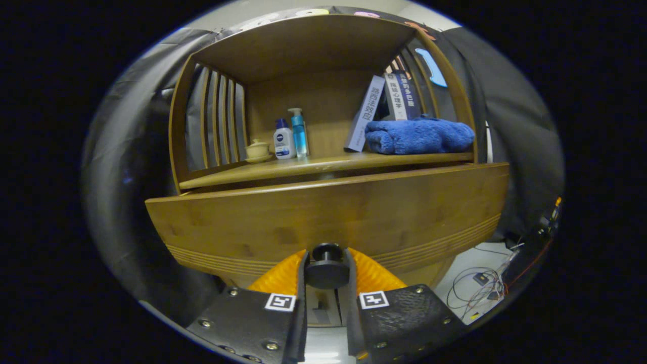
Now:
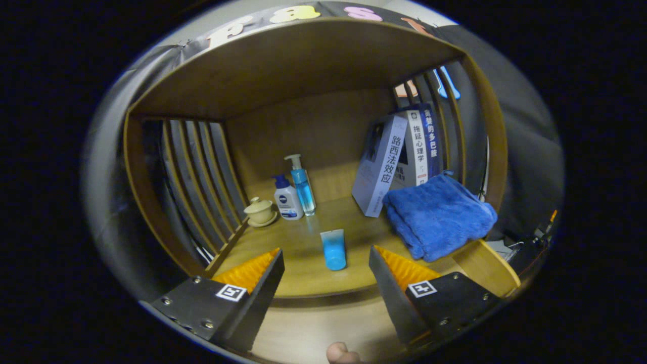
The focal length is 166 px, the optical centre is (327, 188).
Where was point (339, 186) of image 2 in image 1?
[333, 141]
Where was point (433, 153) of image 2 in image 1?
[411, 104]
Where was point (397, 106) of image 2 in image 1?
hidden
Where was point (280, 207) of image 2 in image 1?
[276, 146]
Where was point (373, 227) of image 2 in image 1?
[354, 154]
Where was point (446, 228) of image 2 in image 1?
[411, 122]
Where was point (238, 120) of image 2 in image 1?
[257, 85]
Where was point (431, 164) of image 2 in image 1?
[409, 111]
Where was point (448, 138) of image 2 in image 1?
[419, 91]
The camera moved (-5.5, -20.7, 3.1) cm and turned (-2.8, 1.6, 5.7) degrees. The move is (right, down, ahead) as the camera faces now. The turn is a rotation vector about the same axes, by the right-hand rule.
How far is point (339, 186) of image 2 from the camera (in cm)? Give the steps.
Match in image 1: (333, 141)
Lens distortion: too large to triangulate
Depth ≈ 51.5 cm
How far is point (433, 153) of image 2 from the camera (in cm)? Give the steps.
Match in image 1: (411, 104)
Lens distortion: too large to triangulate
Depth ≈ 30.9 cm
